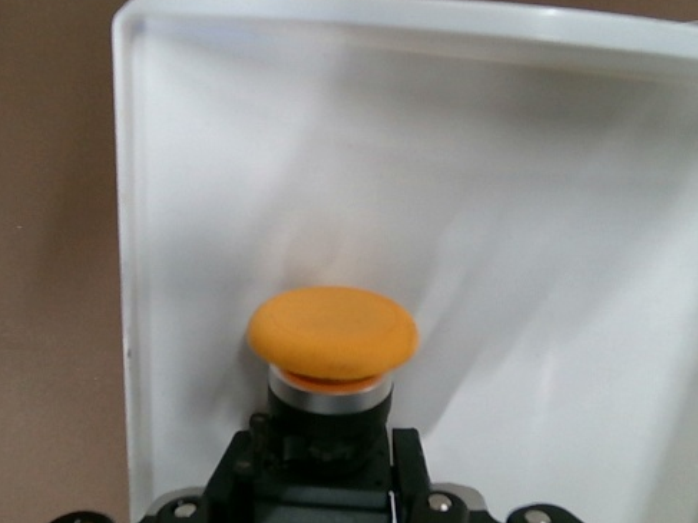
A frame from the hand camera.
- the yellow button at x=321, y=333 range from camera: 12.2 centimeters.
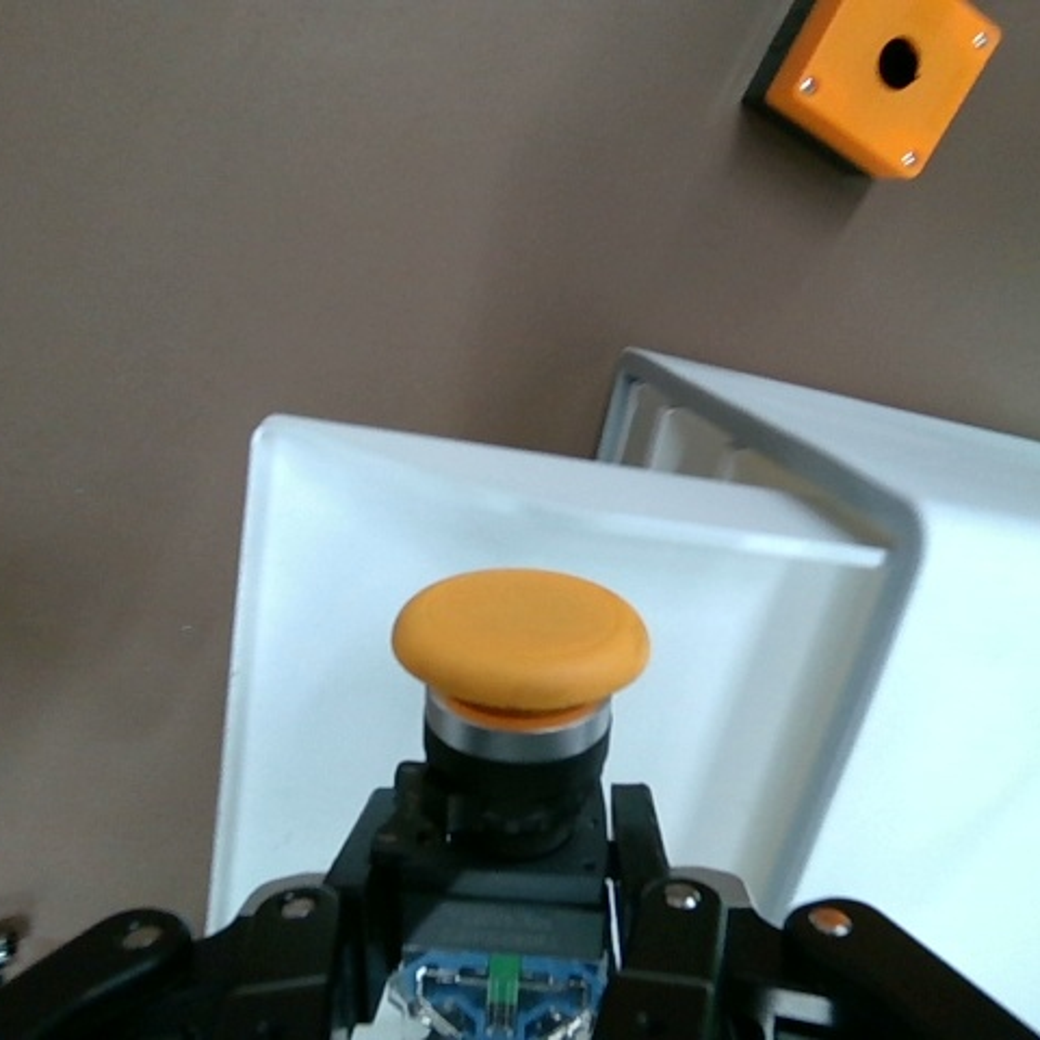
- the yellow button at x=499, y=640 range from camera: 12.3 centimeters.
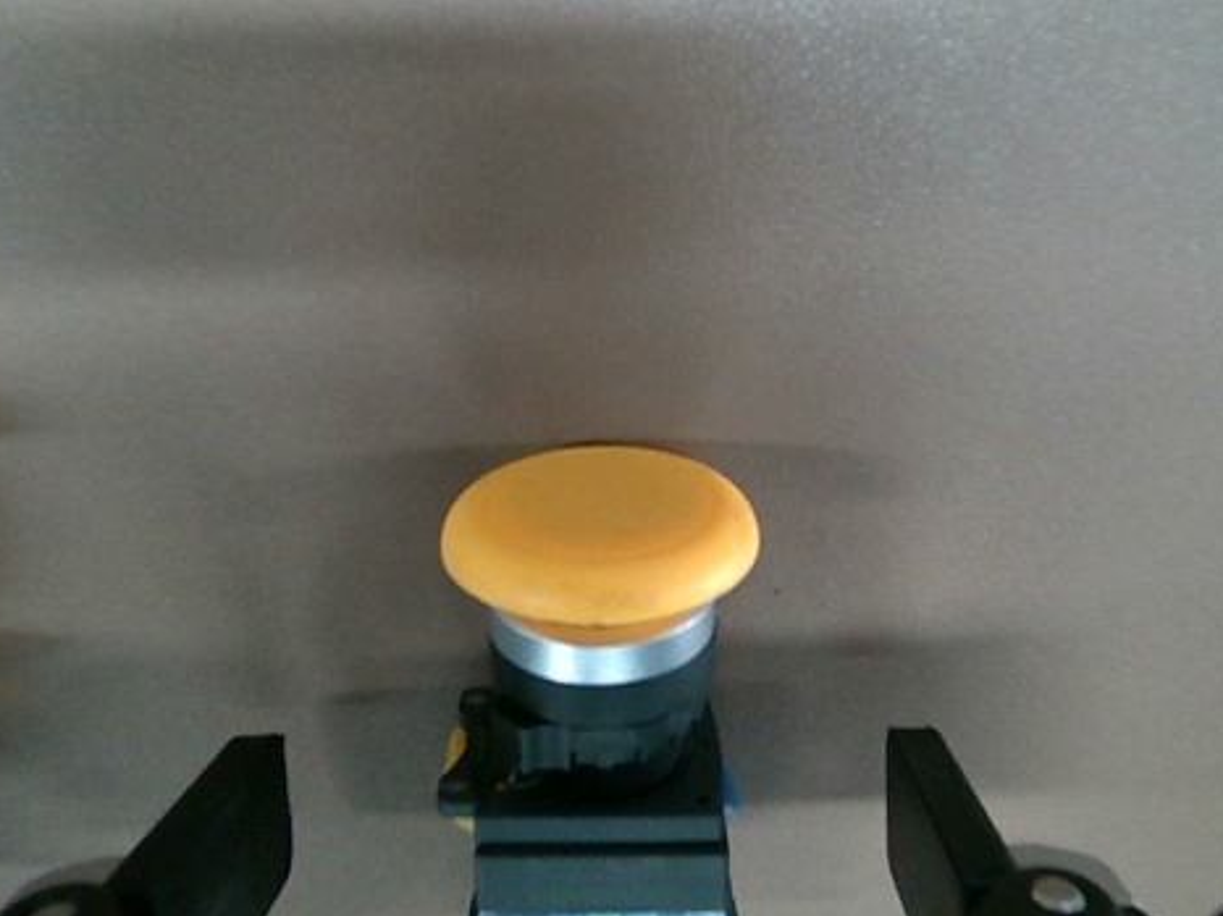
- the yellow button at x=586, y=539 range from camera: 12.5 centimeters.
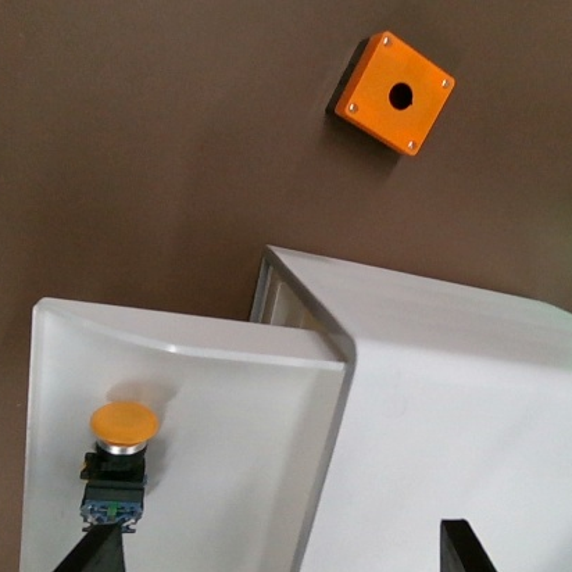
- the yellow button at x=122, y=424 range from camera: 31.8 centimeters.
